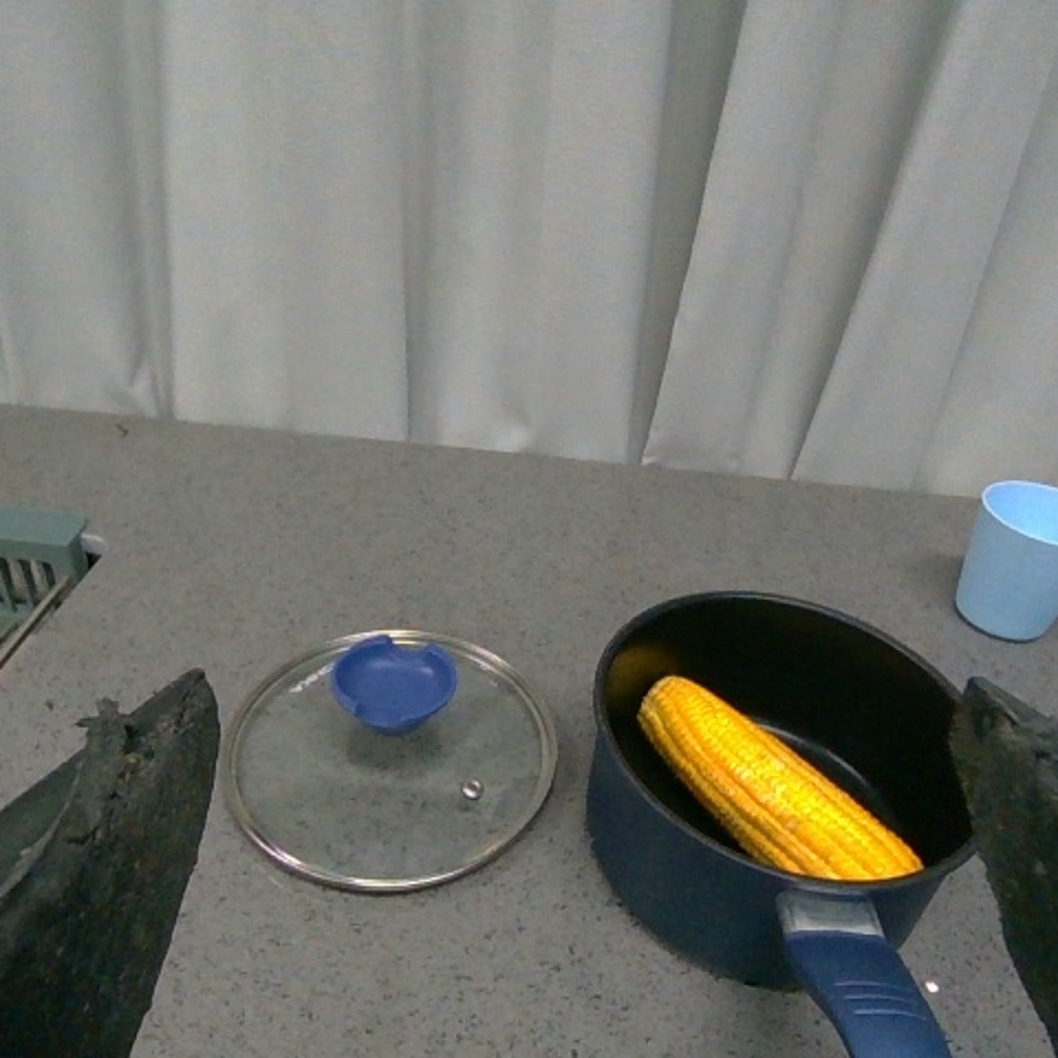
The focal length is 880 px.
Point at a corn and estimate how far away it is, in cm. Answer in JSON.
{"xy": [794, 821], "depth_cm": 35.9}
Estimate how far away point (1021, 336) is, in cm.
65.4
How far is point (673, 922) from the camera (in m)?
0.360
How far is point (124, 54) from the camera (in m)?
0.612
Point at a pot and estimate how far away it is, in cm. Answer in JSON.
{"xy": [814, 673], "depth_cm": 44.8}
